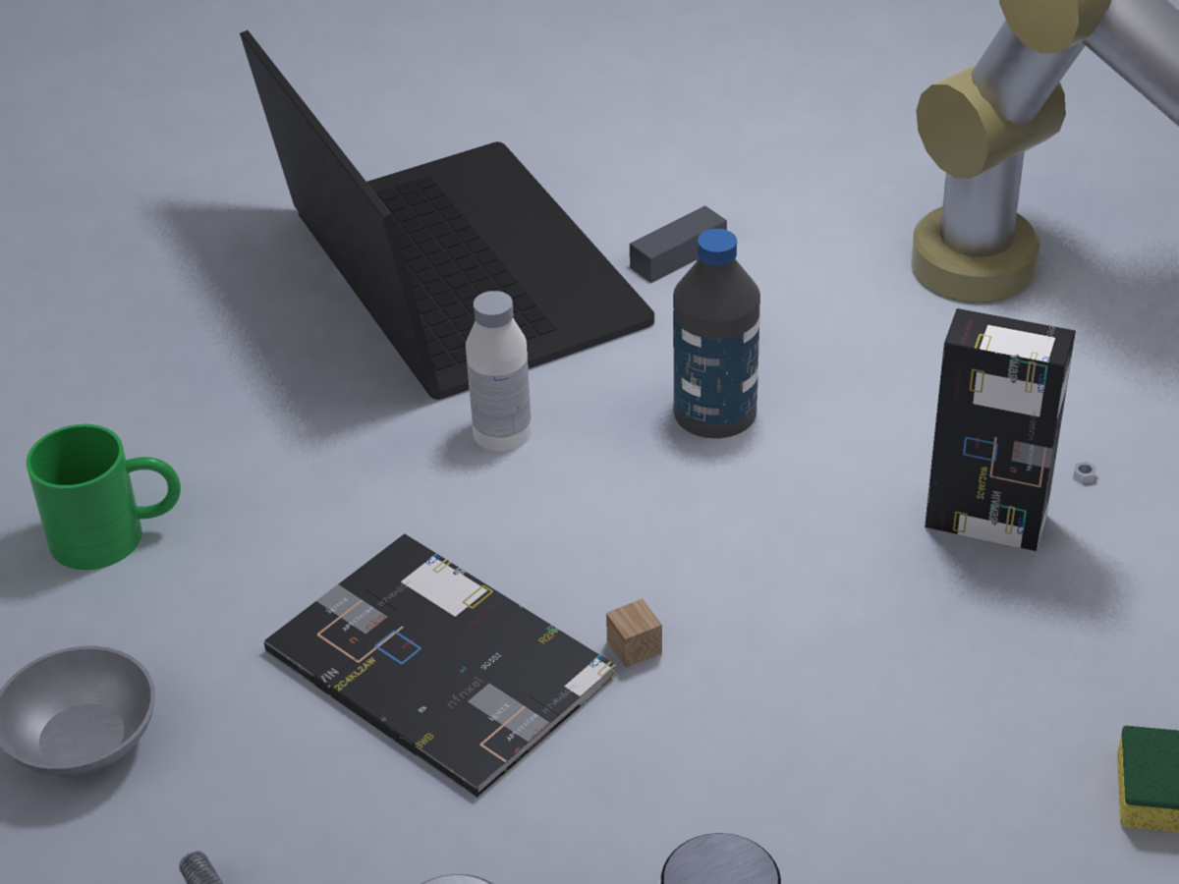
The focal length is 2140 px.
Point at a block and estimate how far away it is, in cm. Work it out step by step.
Location: (634, 633)
Edges: (624, 606), (645, 659)
Apparent size = √((645 - 624)² + (659 - 606)²) = 57 px
Actual size ≈ 4.1 cm
Depth = focal length × actual size / apparent size = 2140 × 4.1 / 57 = 153.9 cm
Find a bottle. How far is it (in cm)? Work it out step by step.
Location: (498, 375)
Edges: (467, 373), (527, 369)
Apparent size = √((527 - 467)² + (373 - 369)²) = 60 px
Actual size ≈ 4.7 cm
Depth = focal length × actual size / apparent size = 2140 × 4.7 / 60 = 167.6 cm
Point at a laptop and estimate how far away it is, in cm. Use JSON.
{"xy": [447, 245], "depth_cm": 190.7}
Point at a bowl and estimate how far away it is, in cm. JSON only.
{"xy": [75, 710], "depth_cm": 151.7}
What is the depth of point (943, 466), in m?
1.59
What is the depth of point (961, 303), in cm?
184.3
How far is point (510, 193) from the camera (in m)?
1.97
